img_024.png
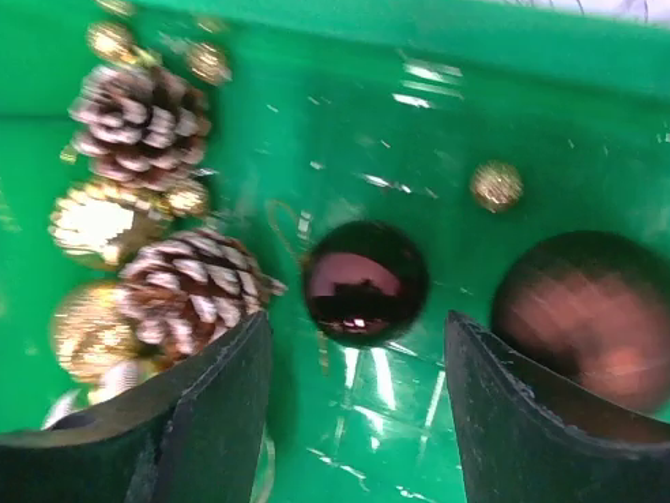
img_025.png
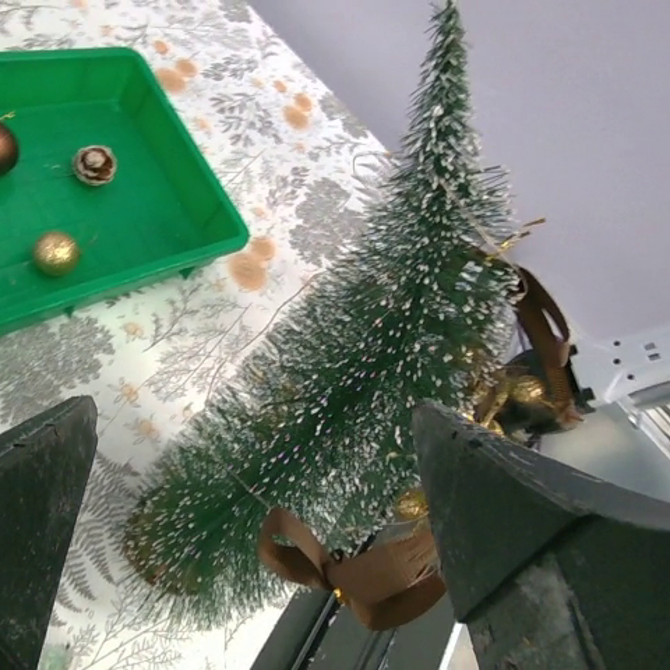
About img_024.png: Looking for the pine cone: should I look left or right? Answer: Left
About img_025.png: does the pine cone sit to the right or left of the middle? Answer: Left
